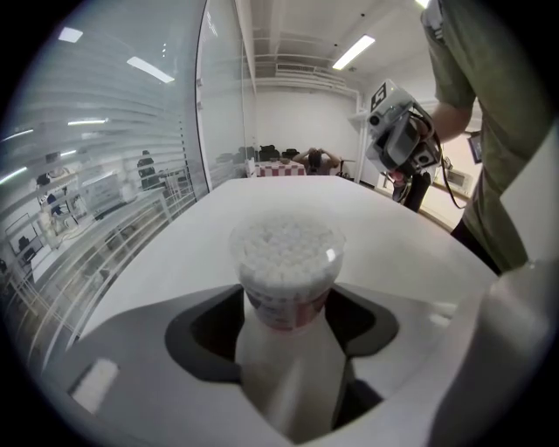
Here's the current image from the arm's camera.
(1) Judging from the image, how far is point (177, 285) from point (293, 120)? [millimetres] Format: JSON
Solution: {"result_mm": 3899}
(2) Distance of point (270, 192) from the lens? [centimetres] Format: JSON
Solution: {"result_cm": 41.8}
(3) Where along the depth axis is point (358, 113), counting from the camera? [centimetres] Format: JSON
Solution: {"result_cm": 240.9}
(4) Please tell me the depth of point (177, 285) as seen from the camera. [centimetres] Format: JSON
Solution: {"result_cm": 11.7}
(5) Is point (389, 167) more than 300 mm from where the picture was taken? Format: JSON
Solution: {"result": false}
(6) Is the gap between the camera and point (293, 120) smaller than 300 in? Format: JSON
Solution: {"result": true}
